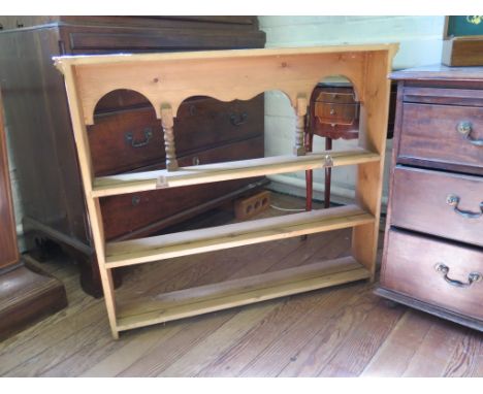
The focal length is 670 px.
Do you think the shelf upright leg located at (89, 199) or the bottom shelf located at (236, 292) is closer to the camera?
the shelf upright leg
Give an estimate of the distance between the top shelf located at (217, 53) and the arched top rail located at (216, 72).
0.4 feet
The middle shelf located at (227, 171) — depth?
7.9 feet
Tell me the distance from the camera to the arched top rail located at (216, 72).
7.7 feet
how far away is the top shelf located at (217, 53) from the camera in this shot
7.3 feet
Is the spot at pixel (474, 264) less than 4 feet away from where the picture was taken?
no
